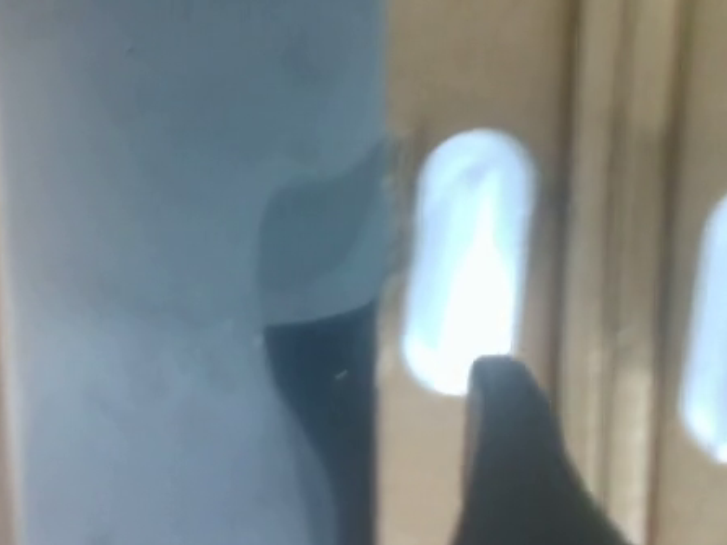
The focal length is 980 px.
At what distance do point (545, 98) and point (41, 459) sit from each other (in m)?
0.12

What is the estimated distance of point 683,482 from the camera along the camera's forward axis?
15.5 centimetres

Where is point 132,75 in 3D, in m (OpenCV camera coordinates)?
(-0.040, -0.034, 0.166)

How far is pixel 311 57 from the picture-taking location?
15.8 centimetres

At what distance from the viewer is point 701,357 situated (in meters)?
0.15

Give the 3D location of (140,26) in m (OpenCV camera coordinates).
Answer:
(-0.038, -0.042, 0.163)

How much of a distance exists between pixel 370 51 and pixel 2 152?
0.07 metres

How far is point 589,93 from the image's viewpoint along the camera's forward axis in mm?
142

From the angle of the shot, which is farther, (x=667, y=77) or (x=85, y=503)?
(x=85, y=503)

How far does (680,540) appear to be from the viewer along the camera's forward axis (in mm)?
159

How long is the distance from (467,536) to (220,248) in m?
0.11

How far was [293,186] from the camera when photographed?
166 millimetres

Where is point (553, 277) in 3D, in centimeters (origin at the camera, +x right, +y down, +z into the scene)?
(2.9, 0.1, 15.1)

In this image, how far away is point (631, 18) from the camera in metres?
0.14

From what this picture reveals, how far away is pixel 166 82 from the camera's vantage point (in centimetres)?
16.5

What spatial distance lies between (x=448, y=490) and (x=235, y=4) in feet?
0.29

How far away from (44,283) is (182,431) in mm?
38

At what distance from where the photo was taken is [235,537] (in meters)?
0.19

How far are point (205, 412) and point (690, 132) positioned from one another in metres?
0.10
